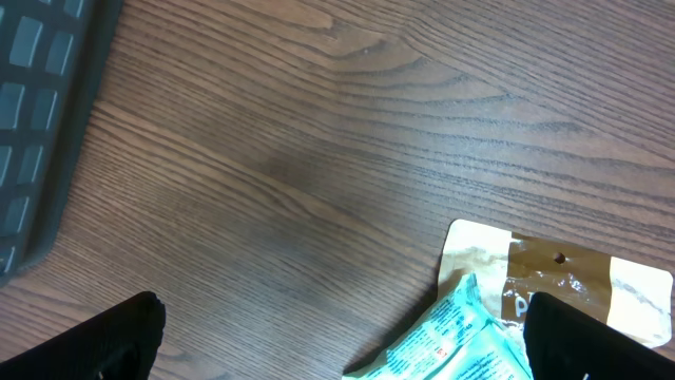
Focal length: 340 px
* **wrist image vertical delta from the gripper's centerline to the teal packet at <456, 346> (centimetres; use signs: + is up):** -12
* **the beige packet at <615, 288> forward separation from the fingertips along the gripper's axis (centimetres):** 11
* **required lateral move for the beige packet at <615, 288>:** right
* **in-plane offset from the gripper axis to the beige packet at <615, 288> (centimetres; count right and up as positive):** (19, -9)
